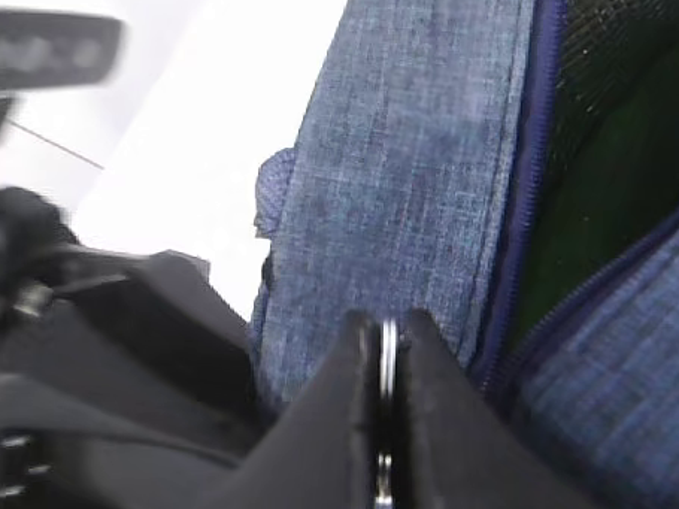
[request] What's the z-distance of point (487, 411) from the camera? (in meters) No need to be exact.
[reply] 0.09
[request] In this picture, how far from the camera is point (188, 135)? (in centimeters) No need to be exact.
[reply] 64
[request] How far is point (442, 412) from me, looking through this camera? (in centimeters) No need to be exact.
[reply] 9
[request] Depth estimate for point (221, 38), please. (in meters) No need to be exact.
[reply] 0.68
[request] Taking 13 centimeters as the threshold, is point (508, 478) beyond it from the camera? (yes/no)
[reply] No
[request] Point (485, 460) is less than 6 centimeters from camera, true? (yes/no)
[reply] No
